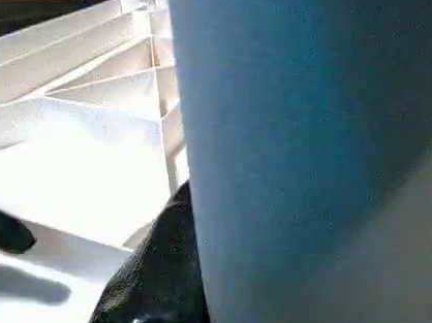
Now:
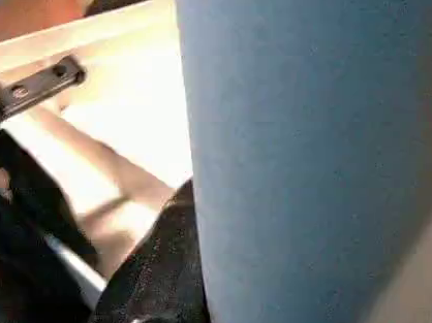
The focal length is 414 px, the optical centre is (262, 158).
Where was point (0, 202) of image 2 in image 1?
out of view
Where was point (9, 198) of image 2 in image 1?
out of view
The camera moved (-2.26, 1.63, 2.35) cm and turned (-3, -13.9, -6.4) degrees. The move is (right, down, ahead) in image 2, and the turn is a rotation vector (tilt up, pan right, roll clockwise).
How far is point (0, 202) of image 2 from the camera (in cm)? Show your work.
In image 1: out of view, so can't triangulate
Depth ≈ 18.8 cm
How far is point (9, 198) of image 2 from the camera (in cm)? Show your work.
In image 1: out of view, so can't triangulate
Depth ≈ 19.4 cm
